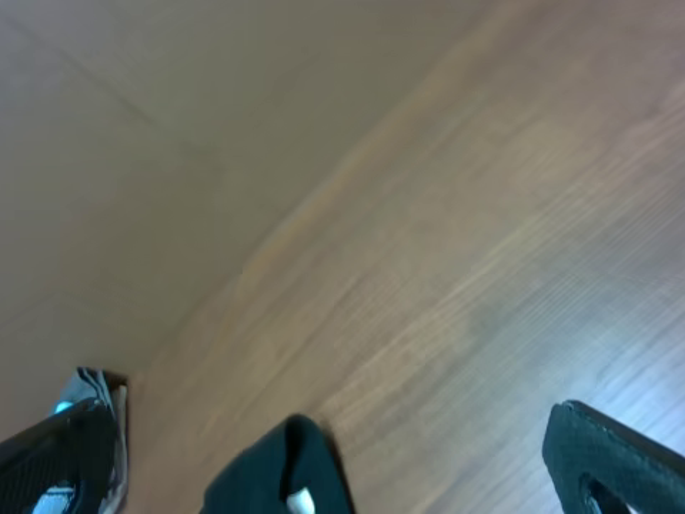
<question>Of the surface at (53, 30) and the shirt seen at (284, 479), which one is farther from the camera? Use a full sentence.</question>
<answer>From the camera's viewpoint, the farther of the shirt seen at (284, 479) and the surface at (53, 30) is the surface at (53, 30).</answer>
<question>Based on this photo, what's the distance between the surface at (505, 344) and the shirt seen at (284, 479)? No need to be exact. Use a full sentence.</question>
<answer>The actual distance between the surface at (505, 344) and the shirt seen at (284, 479) is close to 0.27 metres.</answer>
<question>What distance is the surface at (423, 230) from the camera at? No need to be exact. Use a full sentence.</question>
<answer>Along the camera's viewing axis, the surface at (423, 230) is 0.60 metres out.</answer>
<question>If I'm looking through this camera, how far away is the surface at (505, 344)? No need to be exact. Use a full sentence.</question>
<answer>From the lens, the surface at (505, 344) is about 0.45 metres away.</answer>
<question>The surface at (297, 226) nearer to the lens than the surface at (478, 74)?</question>
<answer>No</answer>
